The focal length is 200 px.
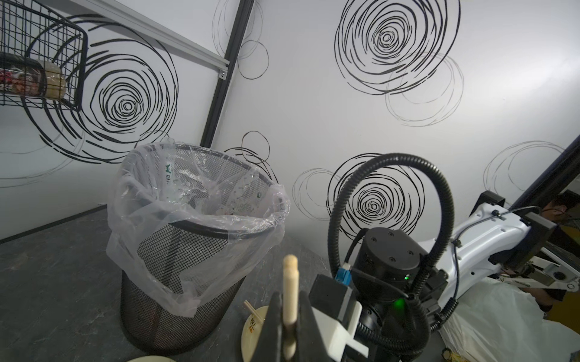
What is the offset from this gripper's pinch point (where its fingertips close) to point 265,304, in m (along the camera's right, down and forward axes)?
(-0.054, 0.225, 0.396)

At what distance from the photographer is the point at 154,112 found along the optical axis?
22.39 inches

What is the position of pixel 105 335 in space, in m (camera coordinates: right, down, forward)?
(-0.291, 0.228, 0.322)

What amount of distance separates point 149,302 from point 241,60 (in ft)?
2.354

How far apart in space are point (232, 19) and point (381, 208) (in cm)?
77.7

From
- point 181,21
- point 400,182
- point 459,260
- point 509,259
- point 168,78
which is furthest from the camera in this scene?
point 400,182

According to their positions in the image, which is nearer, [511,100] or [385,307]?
[385,307]

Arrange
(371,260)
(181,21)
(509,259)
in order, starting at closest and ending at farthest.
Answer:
(371,260)
(509,259)
(181,21)

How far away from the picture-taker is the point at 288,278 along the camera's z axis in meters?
0.076

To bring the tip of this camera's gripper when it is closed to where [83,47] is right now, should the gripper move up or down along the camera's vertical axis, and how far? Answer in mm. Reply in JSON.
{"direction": "up", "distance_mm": 285}

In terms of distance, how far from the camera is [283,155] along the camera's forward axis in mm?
761

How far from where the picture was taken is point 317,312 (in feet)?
0.490

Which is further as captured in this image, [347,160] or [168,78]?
[347,160]

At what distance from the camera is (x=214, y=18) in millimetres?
602

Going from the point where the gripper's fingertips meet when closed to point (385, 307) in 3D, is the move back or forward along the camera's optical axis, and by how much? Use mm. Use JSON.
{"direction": "forward", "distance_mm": 126}

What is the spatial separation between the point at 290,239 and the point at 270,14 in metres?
0.725

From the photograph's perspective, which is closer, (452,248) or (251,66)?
(452,248)

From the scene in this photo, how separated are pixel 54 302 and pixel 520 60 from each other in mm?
1122

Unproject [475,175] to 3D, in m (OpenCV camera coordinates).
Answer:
(0.571, -0.023, 0.617)

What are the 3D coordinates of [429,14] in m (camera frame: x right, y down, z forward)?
(0.390, -0.436, 0.559)

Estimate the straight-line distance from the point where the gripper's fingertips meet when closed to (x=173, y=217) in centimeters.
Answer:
15.1

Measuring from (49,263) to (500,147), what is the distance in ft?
3.601

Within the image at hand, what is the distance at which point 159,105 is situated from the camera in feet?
1.873

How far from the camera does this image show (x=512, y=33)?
0.525 metres

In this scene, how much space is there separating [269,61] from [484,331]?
1032mm

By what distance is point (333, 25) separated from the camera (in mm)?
624

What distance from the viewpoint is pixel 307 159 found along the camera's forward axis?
0.740 m
